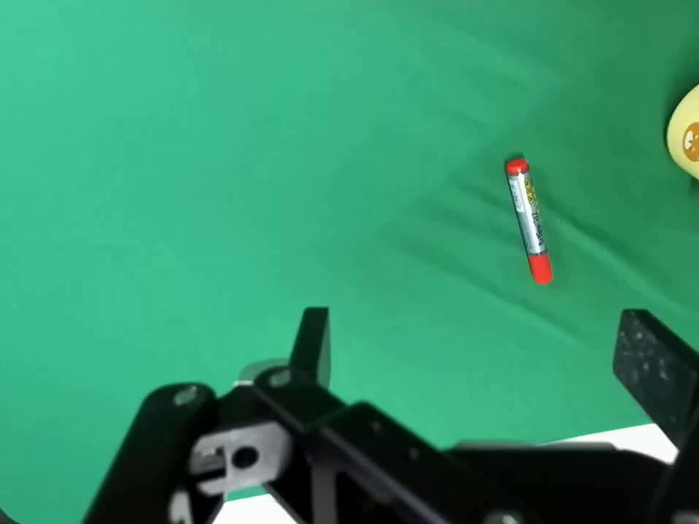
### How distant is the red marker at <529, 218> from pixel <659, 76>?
It's about 15.1 centimetres.

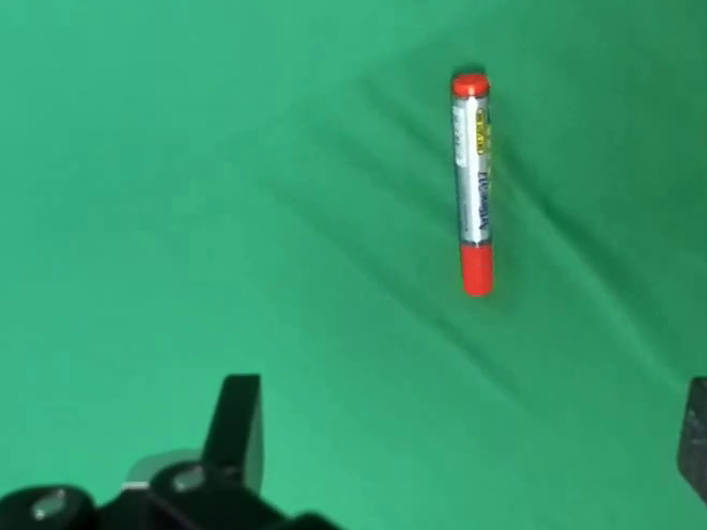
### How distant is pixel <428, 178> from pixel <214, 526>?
It's about 35.1 centimetres.

